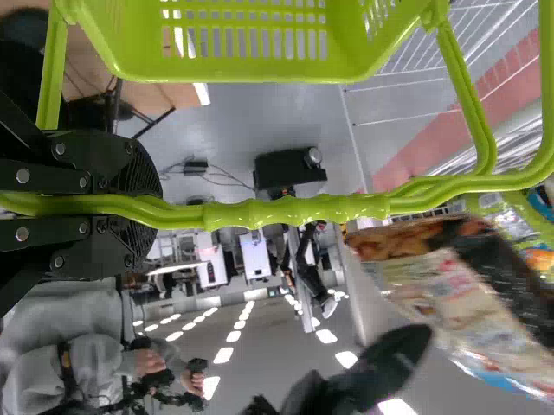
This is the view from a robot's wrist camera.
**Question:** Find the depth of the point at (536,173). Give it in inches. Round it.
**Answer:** 7 in

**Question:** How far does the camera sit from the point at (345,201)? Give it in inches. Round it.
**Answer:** 7 in

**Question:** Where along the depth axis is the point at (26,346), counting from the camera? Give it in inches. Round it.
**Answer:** 41 in

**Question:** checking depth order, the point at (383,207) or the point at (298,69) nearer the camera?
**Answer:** the point at (383,207)

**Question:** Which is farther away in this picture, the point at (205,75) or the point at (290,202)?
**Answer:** the point at (205,75)

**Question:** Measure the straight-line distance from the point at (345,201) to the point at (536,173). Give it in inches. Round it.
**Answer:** 4 in

